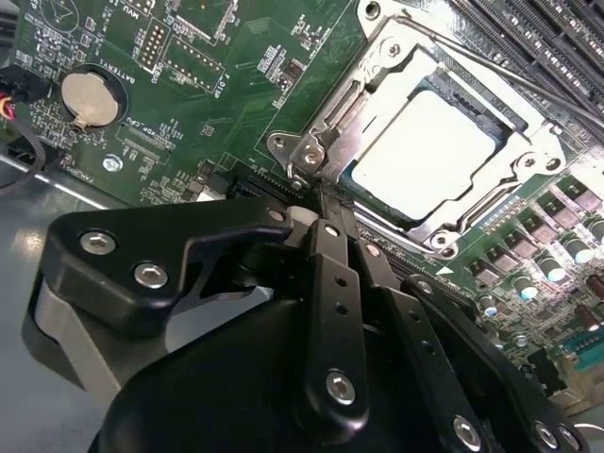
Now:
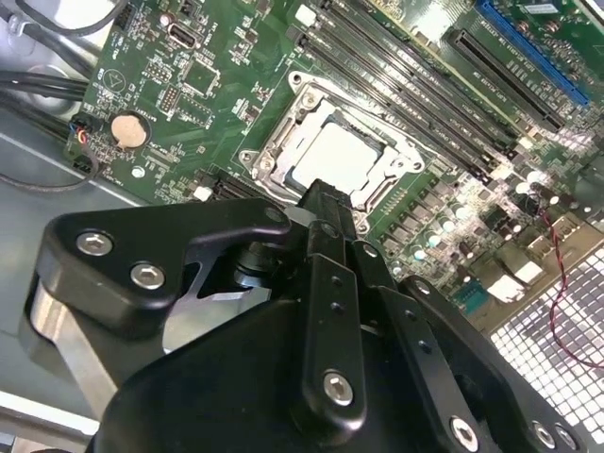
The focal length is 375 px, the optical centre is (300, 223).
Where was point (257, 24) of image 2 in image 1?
out of view
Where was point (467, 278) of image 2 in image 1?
[594, 326]
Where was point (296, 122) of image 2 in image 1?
[366, 88]
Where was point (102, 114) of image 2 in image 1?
[47, 70]
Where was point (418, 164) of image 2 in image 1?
[555, 161]
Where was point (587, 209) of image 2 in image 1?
out of view
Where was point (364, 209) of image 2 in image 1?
[457, 228]
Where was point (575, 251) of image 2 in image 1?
out of view
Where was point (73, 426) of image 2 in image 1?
out of view
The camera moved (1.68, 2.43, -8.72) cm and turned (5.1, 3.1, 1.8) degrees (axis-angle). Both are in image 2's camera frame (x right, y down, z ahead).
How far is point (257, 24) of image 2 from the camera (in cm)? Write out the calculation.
Match in image 1: out of view, so can't triangulate
Estimated depth ≈ 20.1 cm
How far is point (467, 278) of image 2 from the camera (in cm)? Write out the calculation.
Match in image 1: (594, 326)
Lens distortion: small
Without the rotation = (594, 326) rotated by (-5.1, -3.1, -1.8) degrees = (573, 349)
Disparity in x = 573 − 467 = 106 px
Pixels from centre = 573 − 300 = 273 px
Depth = (focal length × move right − pixels from centre × move ahead) / disparity = (375 × 1.68 − 273 × (-8.72)) / 106 = (630 − (-2380.56)) / 106 = 3010.56 / 106 = 28.4 cm
